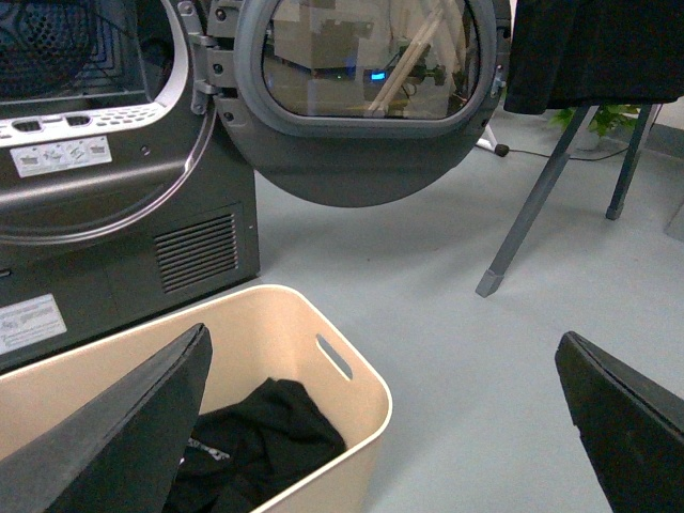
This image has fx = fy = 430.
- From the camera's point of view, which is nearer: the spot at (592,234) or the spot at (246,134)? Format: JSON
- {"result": "spot at (246,134)"}
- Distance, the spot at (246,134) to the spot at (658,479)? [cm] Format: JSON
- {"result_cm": 72.0}
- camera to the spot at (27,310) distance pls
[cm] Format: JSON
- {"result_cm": 70.6}
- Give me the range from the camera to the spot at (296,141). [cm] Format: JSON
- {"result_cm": 73.0}
